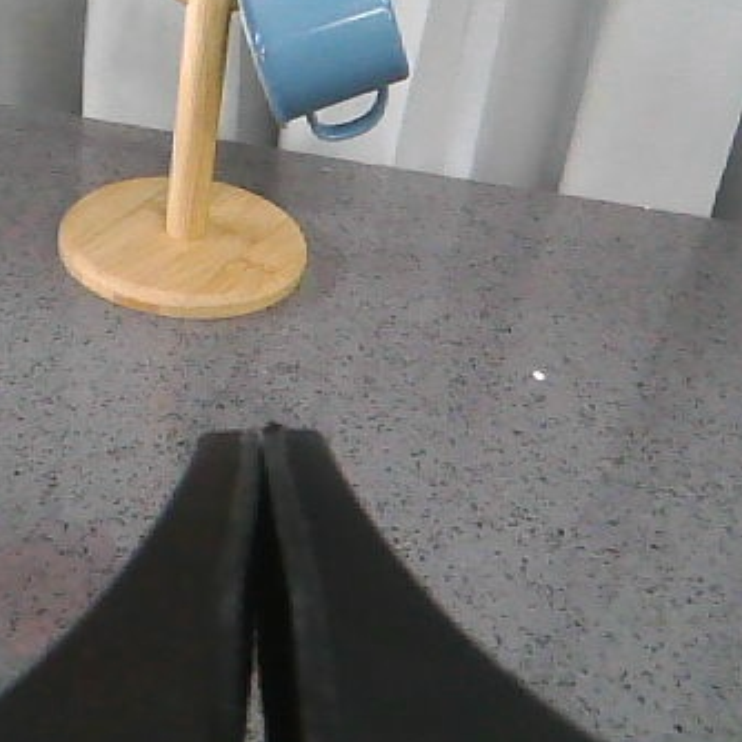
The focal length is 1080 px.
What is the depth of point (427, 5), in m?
0.641
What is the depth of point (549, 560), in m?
0.413
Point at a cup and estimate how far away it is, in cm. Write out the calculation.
Location: (321, 25)
Opposite edges: (259, 69), (398, 31)
Size in pixels = √((398 - 259)² + (69 - 31)²) = 144 px
Real size ≈ 6.7 cm
Distance from the camera = focal length × real size / size in pixels = 1080 × 6.7 / 144 = 50.2 cm
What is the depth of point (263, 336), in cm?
51.9
